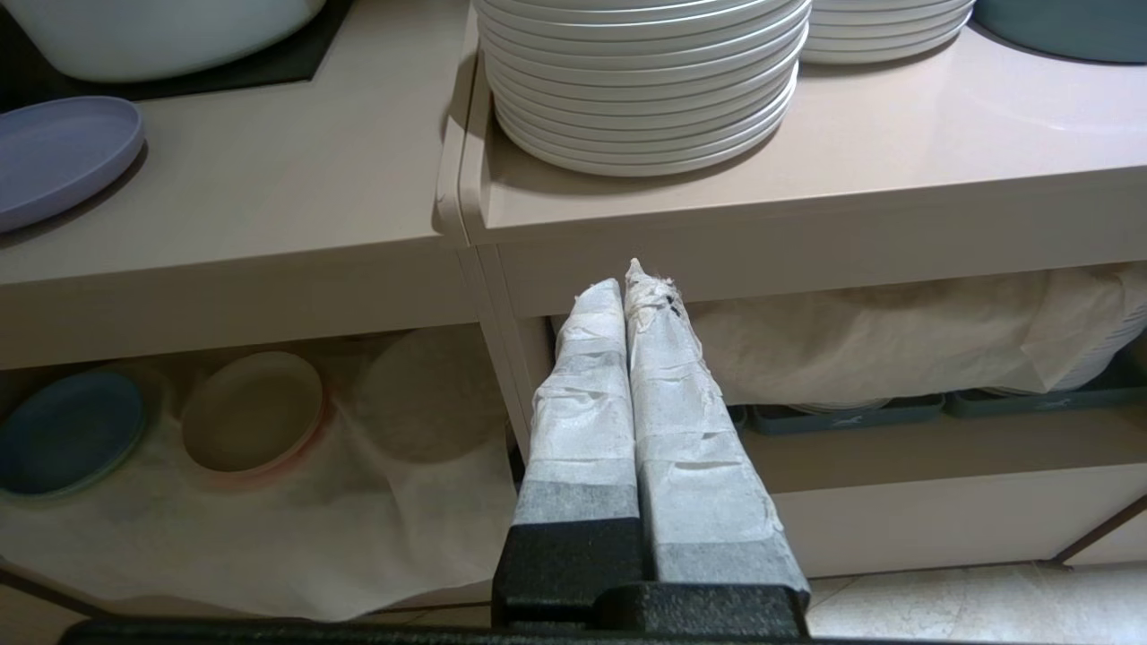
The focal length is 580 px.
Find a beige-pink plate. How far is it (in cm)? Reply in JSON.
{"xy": [255, 413], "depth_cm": 81.4}
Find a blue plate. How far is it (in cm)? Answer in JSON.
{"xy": [66, 431], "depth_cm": 80.9}
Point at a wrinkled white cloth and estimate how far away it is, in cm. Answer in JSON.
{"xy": [268, 538], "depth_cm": 74.0}
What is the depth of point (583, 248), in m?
0.402
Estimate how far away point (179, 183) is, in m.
0.459
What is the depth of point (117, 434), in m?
0.801
